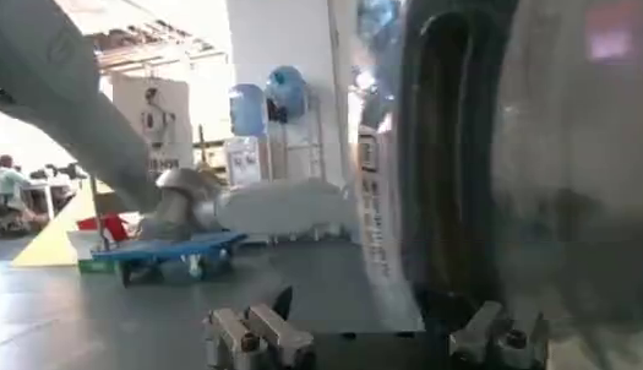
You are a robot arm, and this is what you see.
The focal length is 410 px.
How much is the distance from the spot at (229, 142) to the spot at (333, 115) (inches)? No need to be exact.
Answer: It comes to 40 inches.
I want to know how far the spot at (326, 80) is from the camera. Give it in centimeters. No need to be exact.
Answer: Roughly 400 centimeters.
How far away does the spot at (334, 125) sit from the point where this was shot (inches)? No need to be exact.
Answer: Roughly 157 inches from the viewpoint.
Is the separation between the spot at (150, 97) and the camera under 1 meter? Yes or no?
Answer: No
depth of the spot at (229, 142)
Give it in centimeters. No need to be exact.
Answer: Looks like 367 centimeters.
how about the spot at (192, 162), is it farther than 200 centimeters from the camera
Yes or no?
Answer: Yes
